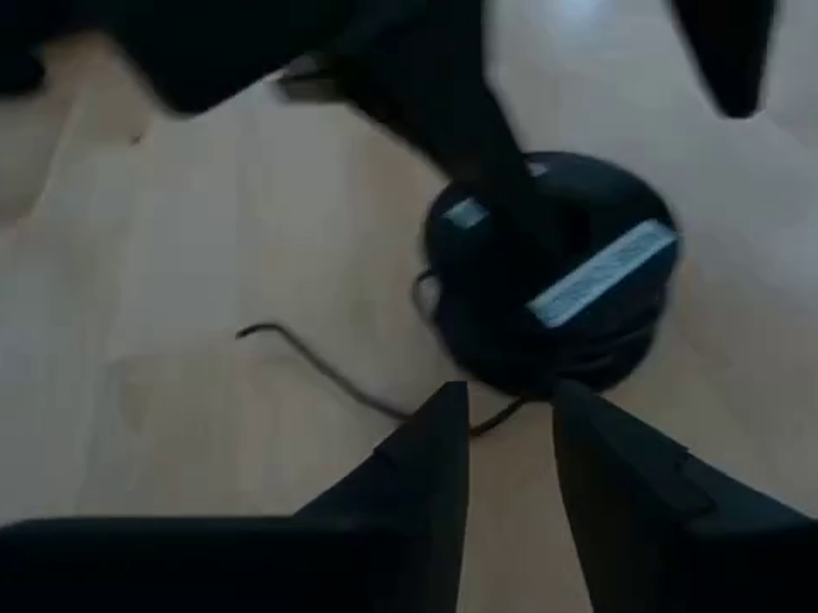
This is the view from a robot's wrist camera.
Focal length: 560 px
lateral correction for the small round black spool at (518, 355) = right 0.4 centimetres
